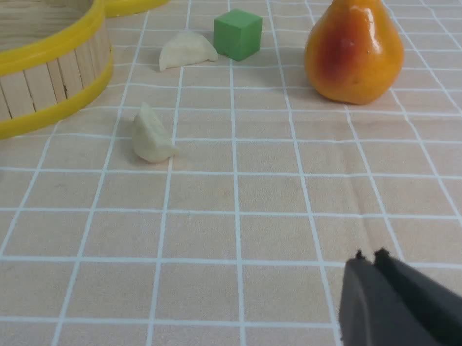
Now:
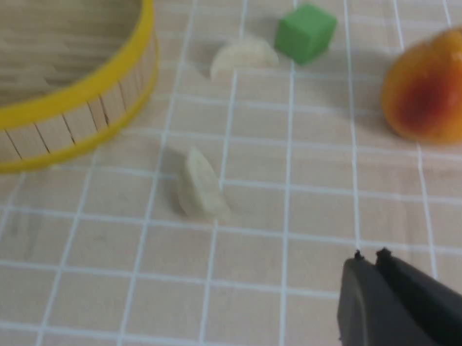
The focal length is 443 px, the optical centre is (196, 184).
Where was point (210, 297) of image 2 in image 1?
[166, 222]
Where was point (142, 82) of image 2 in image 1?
[98, 66]
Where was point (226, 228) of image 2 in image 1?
[179, 171]
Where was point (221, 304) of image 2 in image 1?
[178, 226]
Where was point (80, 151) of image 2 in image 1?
[40, 122]
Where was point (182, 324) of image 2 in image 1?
[140, 244]
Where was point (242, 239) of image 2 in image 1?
[195, 178]
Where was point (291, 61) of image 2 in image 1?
[230, 59]
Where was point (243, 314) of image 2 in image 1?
[199, 233]
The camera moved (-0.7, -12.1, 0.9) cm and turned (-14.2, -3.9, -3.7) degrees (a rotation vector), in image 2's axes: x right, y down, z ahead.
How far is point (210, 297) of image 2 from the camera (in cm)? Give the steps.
Same point in image 1: (166, 222)
Lens distortion: small
With the camera's turn undone = (166, 222) rotated by (14.2, 3.9, 3.7) degrees = (197, 110)
Parallax in y = 110 - 297 = -187 px
Pixels from centre = 110 - 184 = -74 px
Depth = (focal length * move down - pixels from centre * move ahead) / parallax = (443 * (-12.1) - (-74) * 0.9) / (-187) = (-5360.3 - (-66.6)) / (-187) = -5293.7 / (-187) = 28.3 cm
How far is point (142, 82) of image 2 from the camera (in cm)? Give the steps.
Same point in image 1: (98, 66)
Lens distortion: small
With the camera's turn undone = (98, 66) rotated by (14.2, 3.9, 3.7) degrees = (133, -66)
Parallax in y = -66 - 82 = -148 px
Pixels from centre = -66 - 184 = -250 px
Depth = (focal length * move down - pixels from centre * move ahead) / parallax = (443 * (-12.1) - (-250) * 0.9) / (-148) = (-5360.3 - (-225)) / (-148) = -5135.3 / (-148) = 34.7 cm
